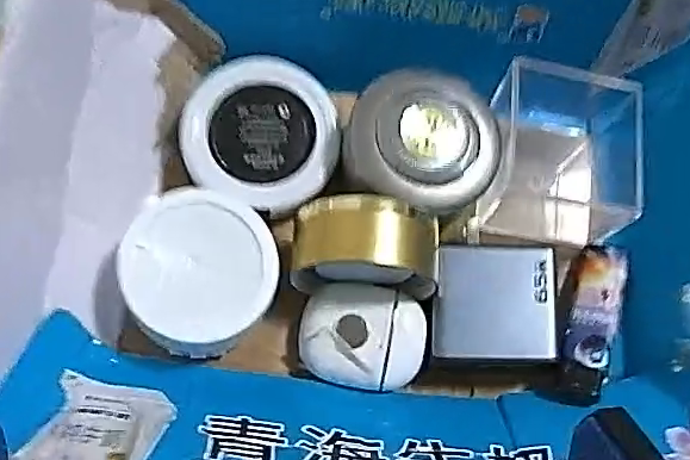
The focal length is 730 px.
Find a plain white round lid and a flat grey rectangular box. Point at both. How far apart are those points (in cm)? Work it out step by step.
Plain white round lid: pixel (200, 272), depth ~ 30.0 cm
Flat grey rectangular box: pixel (498, 306), depth ~ 31.1 cm
Gap in the image plane ~ 13.0 cm
Depth gap = 31.1 - 30.0 = 1.1 cm
Total distance = sqrt(gap in the image plane**2 + depth gap**2) = sqrt(13.0**2 + 1.1**2) = 13.0 cm
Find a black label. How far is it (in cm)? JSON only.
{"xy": [259, 136], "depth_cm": 33.3}
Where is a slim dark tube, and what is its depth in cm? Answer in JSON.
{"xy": [590, 316], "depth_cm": 31.9}
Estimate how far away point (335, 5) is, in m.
0.34
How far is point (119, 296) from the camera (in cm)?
32.8
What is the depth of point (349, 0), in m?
0.33
